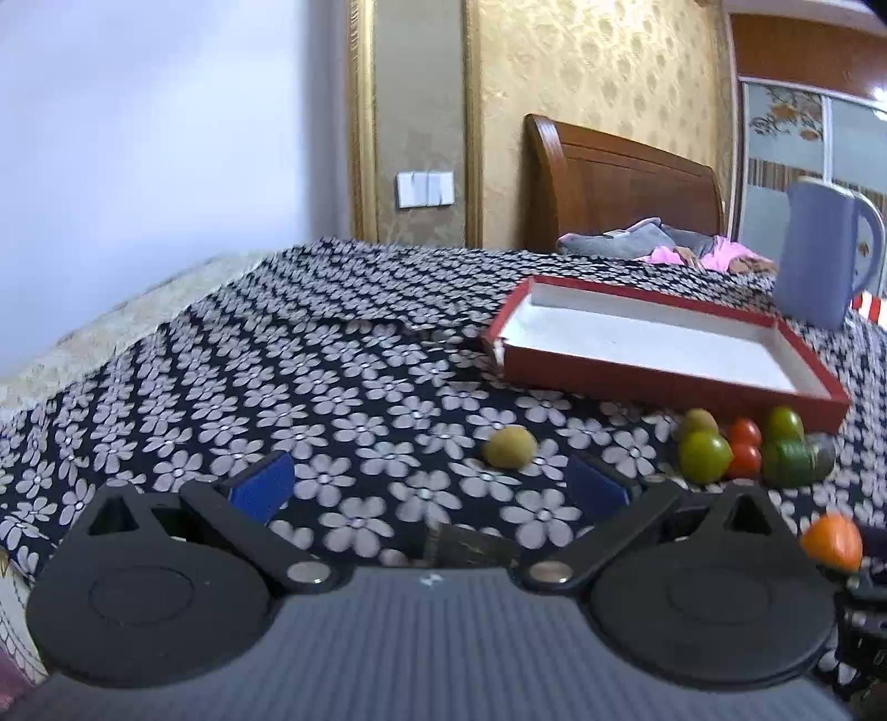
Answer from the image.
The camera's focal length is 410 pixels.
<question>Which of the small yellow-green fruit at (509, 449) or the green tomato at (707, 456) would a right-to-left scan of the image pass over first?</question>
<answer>the green tomato</answer>
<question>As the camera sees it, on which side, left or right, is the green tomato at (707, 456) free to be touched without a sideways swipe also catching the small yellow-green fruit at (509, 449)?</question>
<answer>right</answer>
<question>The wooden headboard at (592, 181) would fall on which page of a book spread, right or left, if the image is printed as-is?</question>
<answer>right</answer>
